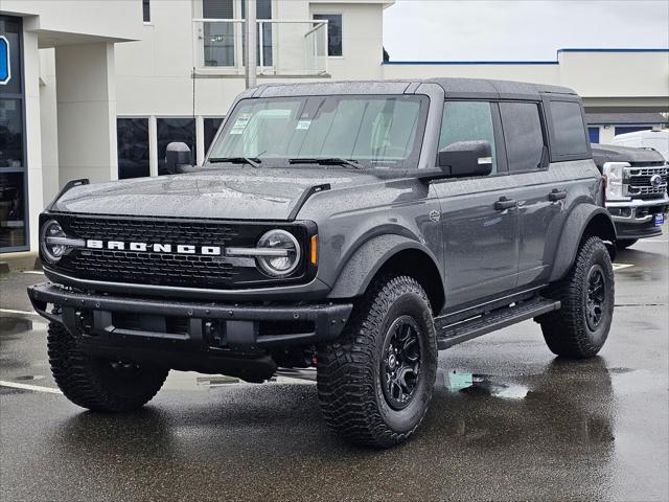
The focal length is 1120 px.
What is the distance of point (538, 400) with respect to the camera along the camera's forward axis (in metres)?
7.33

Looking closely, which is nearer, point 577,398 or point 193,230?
point 193,230

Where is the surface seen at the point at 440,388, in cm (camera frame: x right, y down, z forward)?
(73, 94, 770)

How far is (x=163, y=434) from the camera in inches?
256

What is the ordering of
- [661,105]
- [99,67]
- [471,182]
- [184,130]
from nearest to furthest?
[471,182], [99,67], [184,130], [661,105]

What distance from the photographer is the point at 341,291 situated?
5.79 metres

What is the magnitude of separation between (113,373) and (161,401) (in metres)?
0.62

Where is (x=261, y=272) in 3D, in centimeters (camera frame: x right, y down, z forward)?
(-37, 11, 570)

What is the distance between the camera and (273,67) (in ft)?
83.3

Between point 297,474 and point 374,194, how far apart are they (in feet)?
5.25

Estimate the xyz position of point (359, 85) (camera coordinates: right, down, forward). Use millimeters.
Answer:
(162, -1096, 7438)

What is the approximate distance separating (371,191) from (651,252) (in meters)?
12.8

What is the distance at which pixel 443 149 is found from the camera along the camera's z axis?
698 cm

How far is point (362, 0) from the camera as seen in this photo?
3061cm

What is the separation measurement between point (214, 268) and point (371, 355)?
939 millimetres

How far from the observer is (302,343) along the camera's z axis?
5684 mm

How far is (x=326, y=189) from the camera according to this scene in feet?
19.4

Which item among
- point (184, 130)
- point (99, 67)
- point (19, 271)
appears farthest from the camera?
point (184, 130)

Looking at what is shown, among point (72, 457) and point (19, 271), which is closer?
point (72, 457)

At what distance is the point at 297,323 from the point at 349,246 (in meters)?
0.49

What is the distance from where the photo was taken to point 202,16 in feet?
92.3

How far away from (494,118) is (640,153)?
10.6 meters

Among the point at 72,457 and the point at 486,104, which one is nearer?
the point at 72,457
